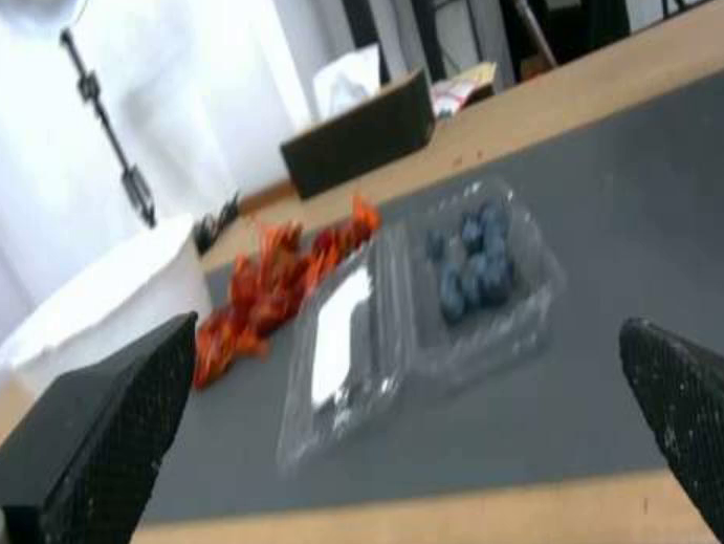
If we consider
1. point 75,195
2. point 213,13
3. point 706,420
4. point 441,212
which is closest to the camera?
point 706,420

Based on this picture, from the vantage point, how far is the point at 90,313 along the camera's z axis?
63.8cm

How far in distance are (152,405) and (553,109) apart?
25.46 inches

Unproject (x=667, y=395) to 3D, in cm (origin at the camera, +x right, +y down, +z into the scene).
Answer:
(6.2, 1.9, 10.2)

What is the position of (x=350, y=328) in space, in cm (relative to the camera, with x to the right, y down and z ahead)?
(-0.8, 3.3, 39.3)

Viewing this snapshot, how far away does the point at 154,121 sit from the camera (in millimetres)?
1001

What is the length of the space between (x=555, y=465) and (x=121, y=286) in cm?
58.0

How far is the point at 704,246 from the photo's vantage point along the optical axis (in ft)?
1.07

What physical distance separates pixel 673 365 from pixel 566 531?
14.9 cm

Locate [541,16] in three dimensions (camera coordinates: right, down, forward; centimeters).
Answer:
(91.6, -97.6, 264.3)

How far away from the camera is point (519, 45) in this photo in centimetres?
270.1

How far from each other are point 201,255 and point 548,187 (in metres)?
0.61

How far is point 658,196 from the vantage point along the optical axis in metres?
0.39

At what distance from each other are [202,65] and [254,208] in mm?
209

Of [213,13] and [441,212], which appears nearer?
[441,212]

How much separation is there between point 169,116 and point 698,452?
40.32 inches

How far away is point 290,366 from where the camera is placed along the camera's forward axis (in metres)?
0.44

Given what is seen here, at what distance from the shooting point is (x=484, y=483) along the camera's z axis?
266 mm

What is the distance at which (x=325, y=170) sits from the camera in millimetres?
820

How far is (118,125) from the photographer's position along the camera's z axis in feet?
3.36

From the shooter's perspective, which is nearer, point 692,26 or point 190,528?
point 190,528

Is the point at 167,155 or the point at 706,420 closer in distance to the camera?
the point at 706,420

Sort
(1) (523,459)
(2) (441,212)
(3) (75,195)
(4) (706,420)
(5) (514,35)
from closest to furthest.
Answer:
(4) (706,420)
(1) (523,459)
(2) (441,212)
(3) (75,195)
(5) (514,35)
